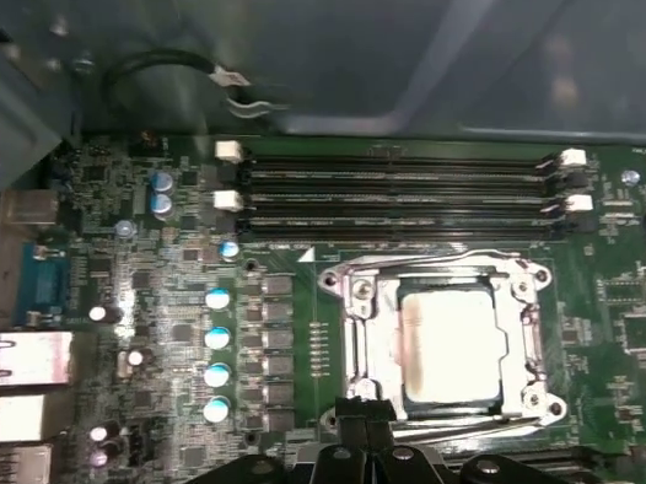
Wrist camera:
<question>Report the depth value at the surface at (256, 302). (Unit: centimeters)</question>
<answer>20.0 centimeters</answer>
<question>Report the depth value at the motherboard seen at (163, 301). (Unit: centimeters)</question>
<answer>19.7 centimeters</answer>
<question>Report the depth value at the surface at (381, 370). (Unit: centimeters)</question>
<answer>19.5 centimeters</answer>
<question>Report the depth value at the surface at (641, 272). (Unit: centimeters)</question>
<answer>22.3 centimeters</answer>
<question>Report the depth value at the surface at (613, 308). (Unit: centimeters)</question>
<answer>21.8 centimeters</answer>
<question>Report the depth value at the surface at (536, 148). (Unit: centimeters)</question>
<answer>22.6 centimeters</answer>
